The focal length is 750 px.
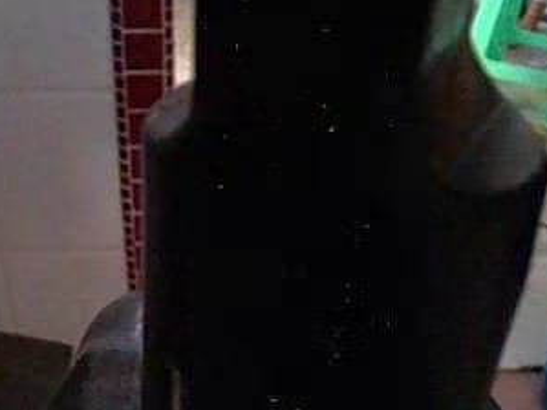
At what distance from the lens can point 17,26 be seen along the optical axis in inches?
33.58

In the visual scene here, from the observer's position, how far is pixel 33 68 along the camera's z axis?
880 millimetres

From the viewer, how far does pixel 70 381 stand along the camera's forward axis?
69mm

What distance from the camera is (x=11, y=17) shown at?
846 millimetres

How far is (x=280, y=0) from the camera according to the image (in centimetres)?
5.6

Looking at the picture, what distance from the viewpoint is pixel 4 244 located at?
1006mm

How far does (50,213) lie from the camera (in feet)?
3.235

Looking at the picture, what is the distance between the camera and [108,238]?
40.02 inches

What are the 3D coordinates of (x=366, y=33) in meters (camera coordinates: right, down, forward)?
(0.007, -0.012, 0.056)

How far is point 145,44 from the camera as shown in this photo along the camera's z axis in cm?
87.2
